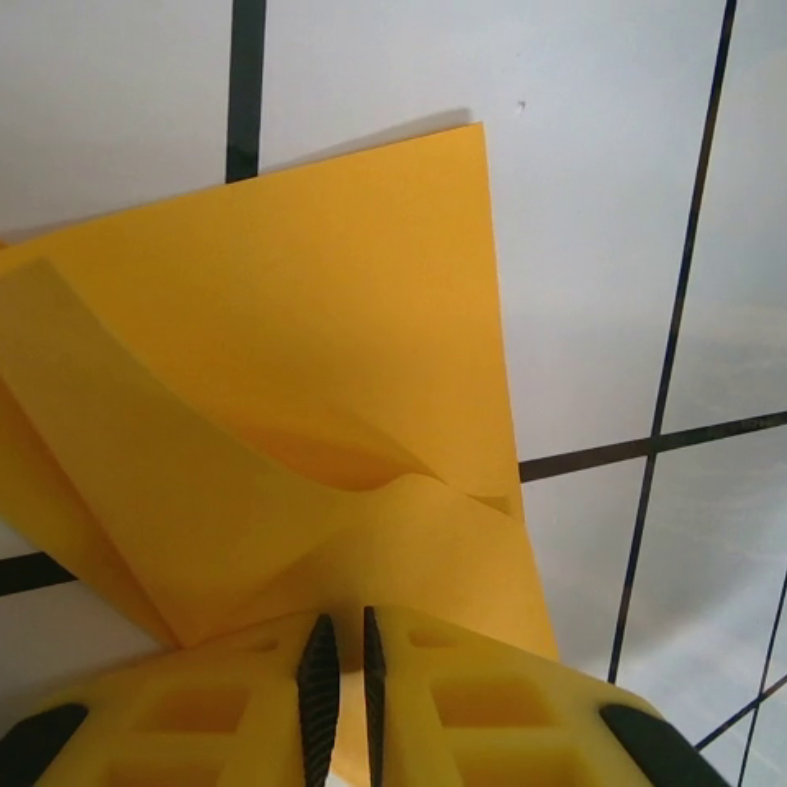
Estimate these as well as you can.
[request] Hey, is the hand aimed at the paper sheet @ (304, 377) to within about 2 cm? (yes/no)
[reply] No
